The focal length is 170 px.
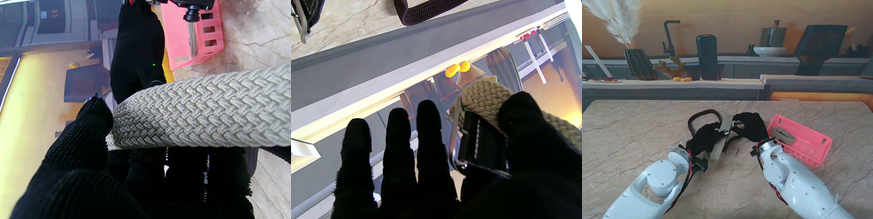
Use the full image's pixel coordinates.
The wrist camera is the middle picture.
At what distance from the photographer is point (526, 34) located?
67.1 centimetres

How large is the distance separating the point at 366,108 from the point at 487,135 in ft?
1.005

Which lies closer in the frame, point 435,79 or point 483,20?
point 435,79

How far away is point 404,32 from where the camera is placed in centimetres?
41.4

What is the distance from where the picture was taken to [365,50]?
1.183 ft

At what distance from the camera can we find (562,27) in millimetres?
827

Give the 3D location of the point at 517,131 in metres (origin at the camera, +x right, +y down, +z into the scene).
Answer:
(0.034, 0.009, 0.071)

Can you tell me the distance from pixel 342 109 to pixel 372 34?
176 millimetres

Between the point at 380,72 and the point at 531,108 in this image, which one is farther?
the point at 380,72

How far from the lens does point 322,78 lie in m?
0.313

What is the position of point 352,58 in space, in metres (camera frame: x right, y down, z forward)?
(-0.180, -0.109, 0.345)

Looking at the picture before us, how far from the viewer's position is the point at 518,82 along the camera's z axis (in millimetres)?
596

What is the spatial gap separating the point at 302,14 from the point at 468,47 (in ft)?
1.448

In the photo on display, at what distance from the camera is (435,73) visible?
0.436m

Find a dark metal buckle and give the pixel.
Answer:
(474, 146)

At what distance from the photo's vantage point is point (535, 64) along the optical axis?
2.195 ft

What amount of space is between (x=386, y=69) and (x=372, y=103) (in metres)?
0.085

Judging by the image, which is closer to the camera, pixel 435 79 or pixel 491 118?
pixel 491 118
